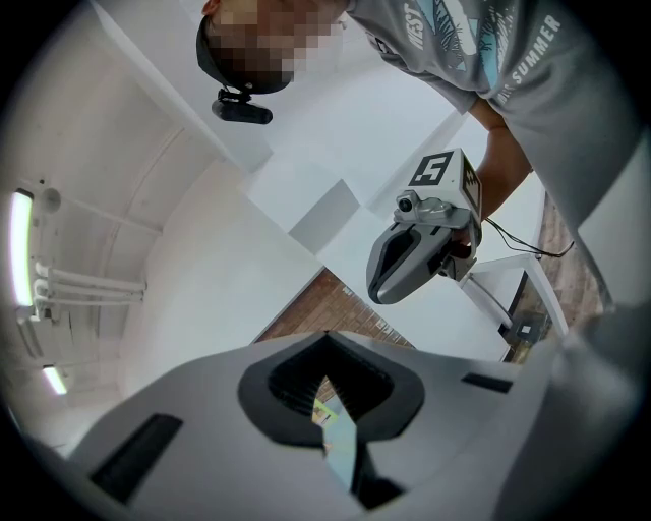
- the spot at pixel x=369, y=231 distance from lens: 83.1cm.
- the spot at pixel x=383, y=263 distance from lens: 17.4cm.
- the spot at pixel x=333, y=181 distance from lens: 74.3cm.
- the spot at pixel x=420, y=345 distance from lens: 68.5cm.
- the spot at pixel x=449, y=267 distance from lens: 16.4cm.
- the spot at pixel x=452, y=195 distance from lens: 13.0cm.
